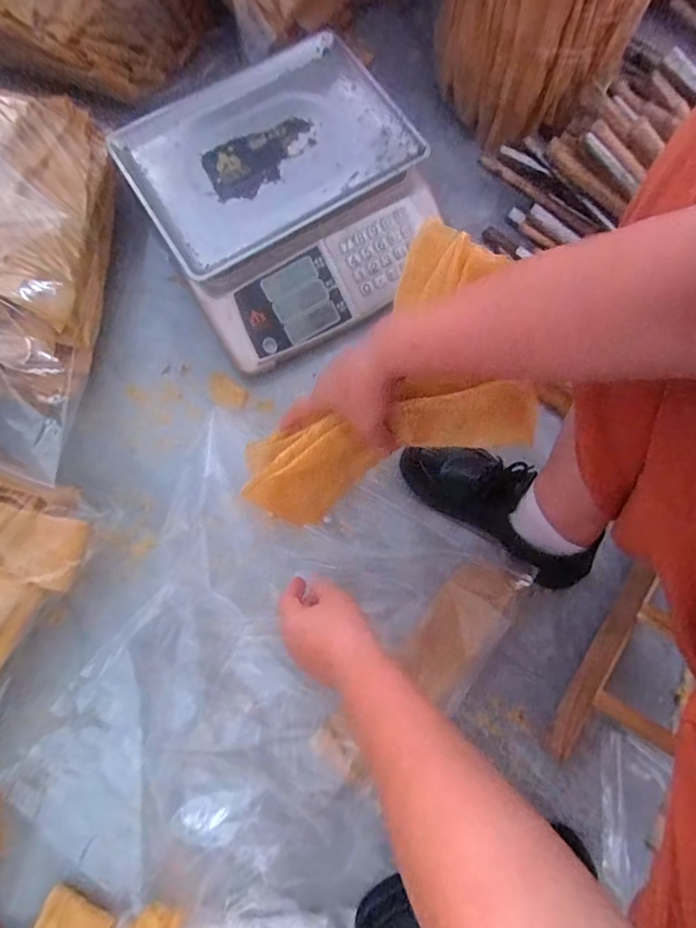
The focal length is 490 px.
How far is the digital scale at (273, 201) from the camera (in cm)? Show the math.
Edge pixels: (229, 75), (362, 321)
Actual size ≈ 37.8 cm
Size in the image = √((362 - 229)² + (321 - 75)²) = 280 px
Distance = focal length × actual size / size in the image = 490 × 37.8 / 280 = 66.2 cm
